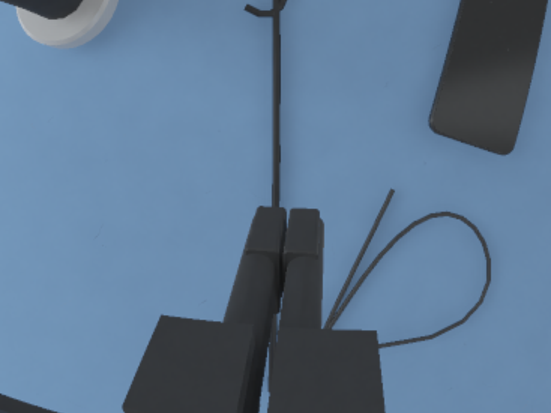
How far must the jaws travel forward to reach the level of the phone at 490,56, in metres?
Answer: 0.219 metres
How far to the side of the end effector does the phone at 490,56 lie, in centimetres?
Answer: 13.8 centimetres right
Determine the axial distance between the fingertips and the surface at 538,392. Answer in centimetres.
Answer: 13.1 centimetres
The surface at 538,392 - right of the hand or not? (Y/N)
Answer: Y
